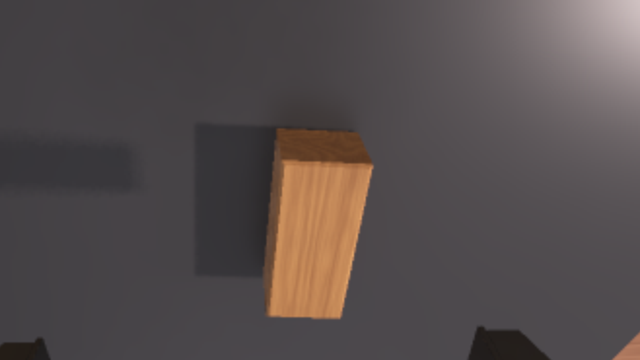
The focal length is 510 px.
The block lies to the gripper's right.
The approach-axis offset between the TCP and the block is 2.4 in.
